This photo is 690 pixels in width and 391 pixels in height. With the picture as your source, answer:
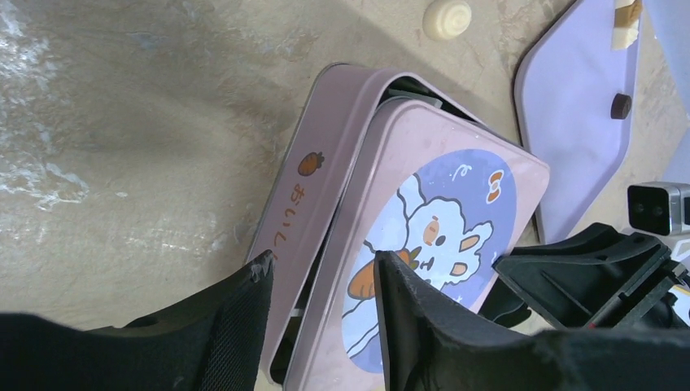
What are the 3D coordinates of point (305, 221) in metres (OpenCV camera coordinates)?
(-0.022, 0.011, 0.174)

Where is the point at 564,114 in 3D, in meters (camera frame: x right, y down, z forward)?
(0.239, -0.094, 0.387)

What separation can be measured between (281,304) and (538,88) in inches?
12.29

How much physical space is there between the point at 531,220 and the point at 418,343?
16.42 inches

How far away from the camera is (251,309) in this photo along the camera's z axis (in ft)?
0.34

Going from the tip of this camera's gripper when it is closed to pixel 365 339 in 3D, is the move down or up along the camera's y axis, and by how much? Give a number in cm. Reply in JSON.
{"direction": "down", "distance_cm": 6.0}

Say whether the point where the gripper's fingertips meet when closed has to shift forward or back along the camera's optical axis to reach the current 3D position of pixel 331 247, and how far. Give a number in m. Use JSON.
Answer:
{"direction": "forward", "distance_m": 0.024}

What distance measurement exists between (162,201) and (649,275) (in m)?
0.32

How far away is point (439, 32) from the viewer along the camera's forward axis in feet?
0.77

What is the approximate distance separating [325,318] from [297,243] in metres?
0.04

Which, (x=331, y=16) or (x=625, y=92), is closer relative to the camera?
(x=331, y=16)

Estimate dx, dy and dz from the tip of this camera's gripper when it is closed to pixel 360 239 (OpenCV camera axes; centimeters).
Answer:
(1.3, -0.5, 2.5)

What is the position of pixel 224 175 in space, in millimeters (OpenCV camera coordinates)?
(-69, -13, 191)

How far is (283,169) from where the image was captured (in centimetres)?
19.9

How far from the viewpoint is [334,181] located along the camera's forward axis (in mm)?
166

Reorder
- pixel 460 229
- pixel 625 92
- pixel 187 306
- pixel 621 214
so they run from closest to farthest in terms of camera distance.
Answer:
pixel 187 306 < pixel 460 229 < pixel 625 92 < pixel 621 214

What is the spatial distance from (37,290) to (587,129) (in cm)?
53.6

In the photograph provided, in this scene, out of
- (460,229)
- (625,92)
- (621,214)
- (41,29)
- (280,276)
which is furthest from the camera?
(621,214)

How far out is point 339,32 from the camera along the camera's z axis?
0.660ft

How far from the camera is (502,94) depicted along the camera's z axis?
12.33 inches

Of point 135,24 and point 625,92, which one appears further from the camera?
point 625,92

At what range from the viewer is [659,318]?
264mm

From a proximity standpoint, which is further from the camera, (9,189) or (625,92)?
(625,92)

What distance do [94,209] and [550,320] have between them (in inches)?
12.30

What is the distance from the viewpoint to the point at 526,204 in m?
0.27

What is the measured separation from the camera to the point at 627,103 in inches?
17.69

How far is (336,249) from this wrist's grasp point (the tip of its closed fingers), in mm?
23
